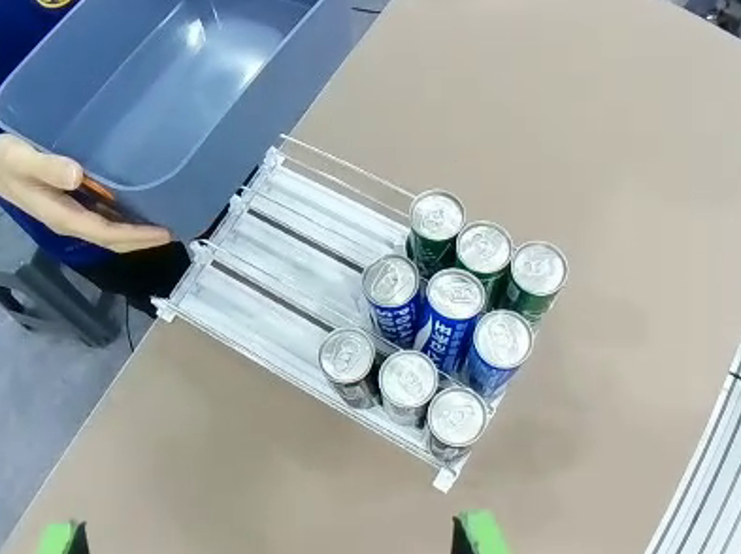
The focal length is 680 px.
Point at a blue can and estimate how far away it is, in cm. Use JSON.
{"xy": [389, 279], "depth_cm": 59.4}
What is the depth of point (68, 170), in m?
0.450
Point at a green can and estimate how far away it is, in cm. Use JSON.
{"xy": [434, 217], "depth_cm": 60.4}
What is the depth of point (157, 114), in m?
0.596
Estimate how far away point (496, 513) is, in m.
0.644
